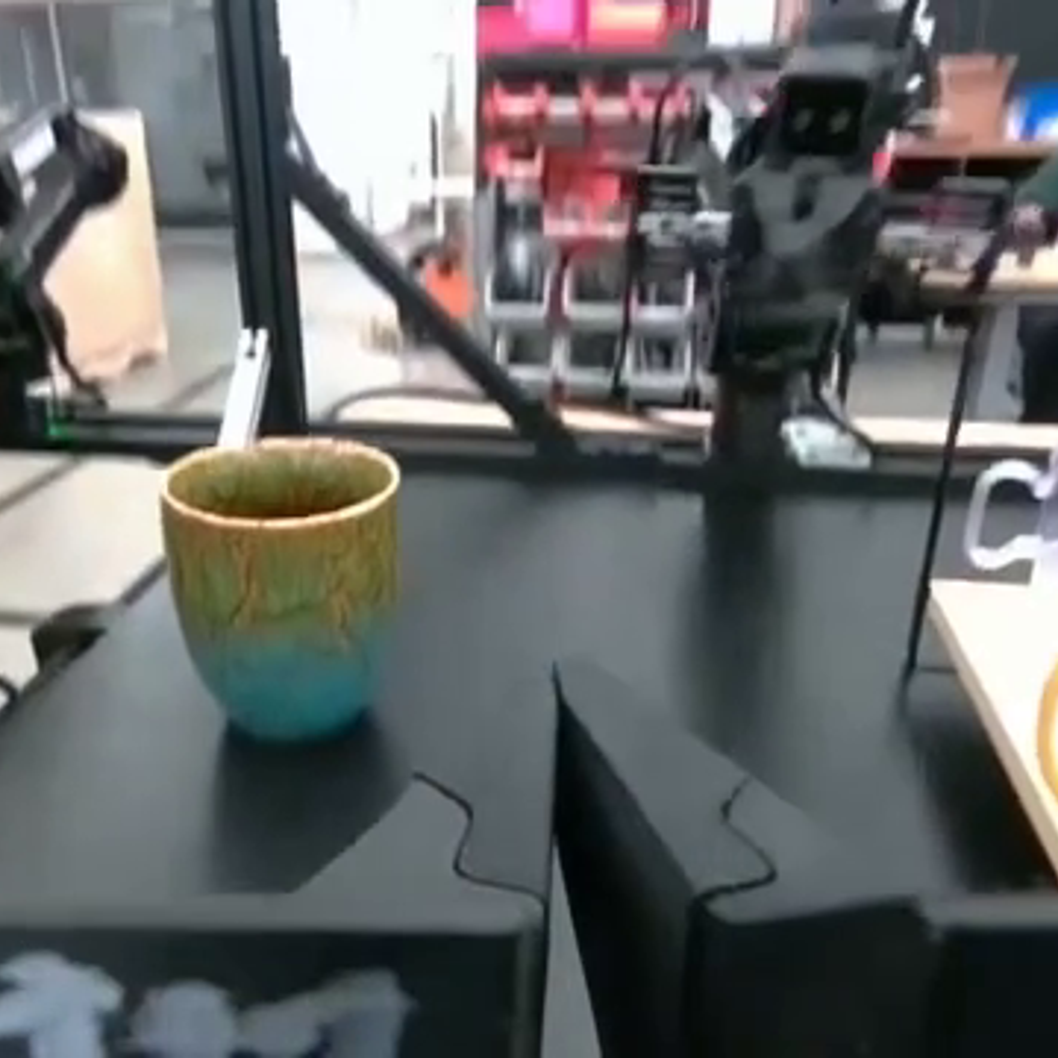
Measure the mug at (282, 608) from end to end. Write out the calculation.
Real span: about 13.4 cm
Endpoints: (282, 439), (282, 739)
Apparent span = 739 - 439 = 300 px
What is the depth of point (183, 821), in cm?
37.0
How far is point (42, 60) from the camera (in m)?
4.13
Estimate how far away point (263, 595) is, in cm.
36.4
